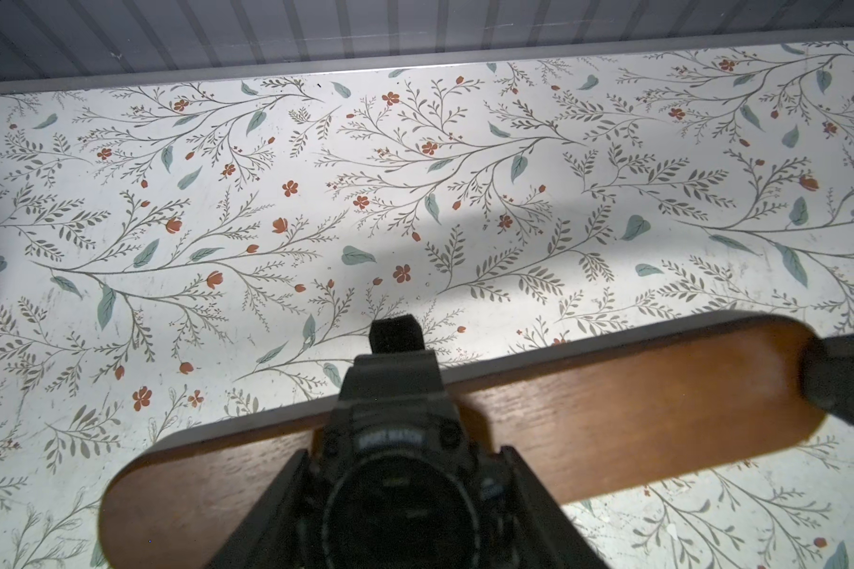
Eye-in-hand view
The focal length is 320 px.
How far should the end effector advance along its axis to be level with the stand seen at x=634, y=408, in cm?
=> Approx. 1.0 cm
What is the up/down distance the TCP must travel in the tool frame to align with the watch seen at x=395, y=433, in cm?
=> 2.7 cm up
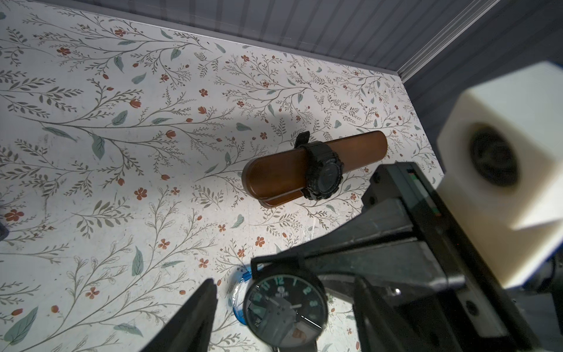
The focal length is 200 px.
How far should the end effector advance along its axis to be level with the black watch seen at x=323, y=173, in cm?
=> Approx. 14.2 cm
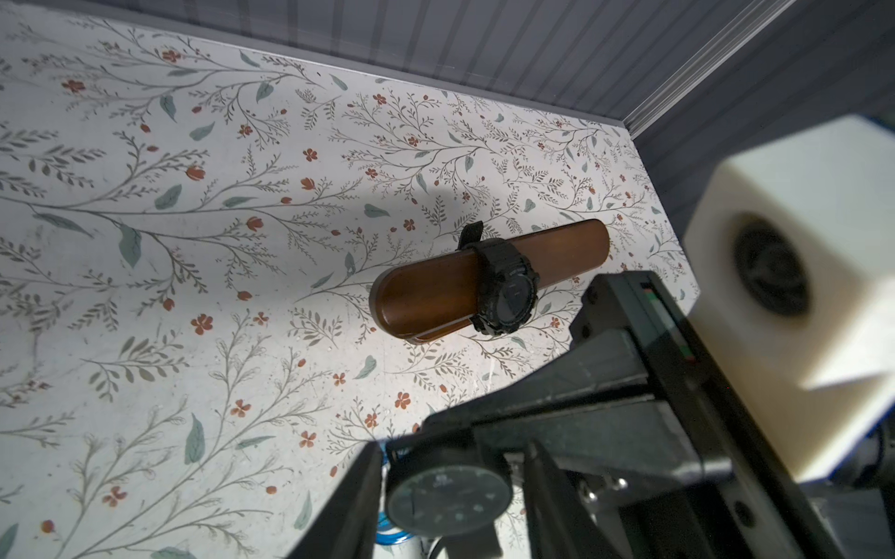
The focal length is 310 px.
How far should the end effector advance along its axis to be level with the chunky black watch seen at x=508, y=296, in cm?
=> Approx. 13.0 cm
